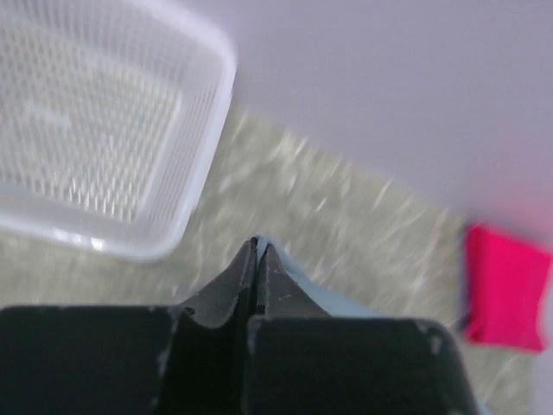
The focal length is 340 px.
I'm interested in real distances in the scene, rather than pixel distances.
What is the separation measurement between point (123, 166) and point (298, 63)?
0.245m

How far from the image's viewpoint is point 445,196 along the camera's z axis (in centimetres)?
61.1

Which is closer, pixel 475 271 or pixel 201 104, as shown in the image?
pixel 201 104

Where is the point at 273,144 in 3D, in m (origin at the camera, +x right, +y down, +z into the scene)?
(-0.003, -0.099, 0.517)

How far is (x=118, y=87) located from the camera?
42.3 centimetres

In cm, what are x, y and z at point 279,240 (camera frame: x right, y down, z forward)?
(0.6, 4.6, 50.1)

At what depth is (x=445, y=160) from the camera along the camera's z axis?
0.501 meters

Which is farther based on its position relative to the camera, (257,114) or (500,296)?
(500,296)

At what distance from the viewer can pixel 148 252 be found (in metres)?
0.325

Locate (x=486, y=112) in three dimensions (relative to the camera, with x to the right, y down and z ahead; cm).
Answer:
(24.3, -11.1, 38.4)

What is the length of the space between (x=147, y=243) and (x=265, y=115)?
27.2cm

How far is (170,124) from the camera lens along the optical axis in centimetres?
44.5

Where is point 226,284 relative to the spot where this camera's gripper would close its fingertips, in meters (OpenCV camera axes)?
(-0.008, 0.003, -0.054)

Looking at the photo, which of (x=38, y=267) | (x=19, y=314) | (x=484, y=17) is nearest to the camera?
(x=19, y=314)

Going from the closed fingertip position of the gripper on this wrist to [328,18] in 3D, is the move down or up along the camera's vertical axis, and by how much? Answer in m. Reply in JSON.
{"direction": "up", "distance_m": 0.201}

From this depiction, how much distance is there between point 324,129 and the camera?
0.506 m

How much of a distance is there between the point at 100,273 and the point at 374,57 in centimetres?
39.2

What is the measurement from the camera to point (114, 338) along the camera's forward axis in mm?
32

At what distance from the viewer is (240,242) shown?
475 millimetres

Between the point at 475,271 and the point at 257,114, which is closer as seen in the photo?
the point at 257,114

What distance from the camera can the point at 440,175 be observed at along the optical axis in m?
0.546

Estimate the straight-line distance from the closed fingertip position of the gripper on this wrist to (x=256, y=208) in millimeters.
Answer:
344

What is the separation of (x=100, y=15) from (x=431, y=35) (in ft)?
1.143

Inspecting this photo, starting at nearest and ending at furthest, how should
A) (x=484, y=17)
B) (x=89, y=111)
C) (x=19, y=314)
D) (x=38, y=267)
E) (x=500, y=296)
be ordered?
(x=19, y=314), (x=484, y=17), (x=38, y=267), (x=89, y=111), (x=500, y=296)

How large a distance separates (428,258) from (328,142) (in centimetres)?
29.6

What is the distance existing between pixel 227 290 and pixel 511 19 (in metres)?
0.329

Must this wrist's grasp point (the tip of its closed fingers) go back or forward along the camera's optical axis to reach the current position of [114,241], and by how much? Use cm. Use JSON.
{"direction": "forward", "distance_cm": 16.3}
